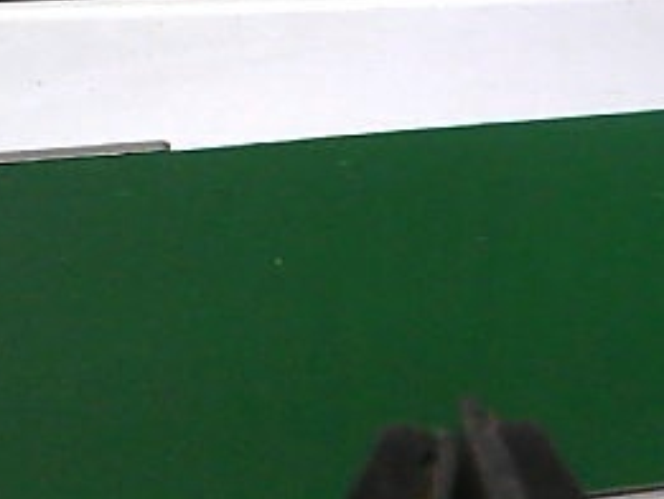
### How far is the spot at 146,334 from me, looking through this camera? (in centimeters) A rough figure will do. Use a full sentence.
The spot at 146,334 is at a depth of 37 cm.

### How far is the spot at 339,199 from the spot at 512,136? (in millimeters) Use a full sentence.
The Euclidean distance from the spot at 339,199 to the spot at 512,136 measures 66 mm.

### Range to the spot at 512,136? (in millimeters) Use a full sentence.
In this image, the depth of the spot at 512,136 is roughly 423 mm.

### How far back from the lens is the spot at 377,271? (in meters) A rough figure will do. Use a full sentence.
From where the picture was taken, the spot at 377,271 is about 0.38 m away.

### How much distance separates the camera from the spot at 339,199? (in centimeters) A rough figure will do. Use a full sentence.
The camera sees the spot at 339,199 at a depth of 41 cm.

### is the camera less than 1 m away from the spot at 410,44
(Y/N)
Y

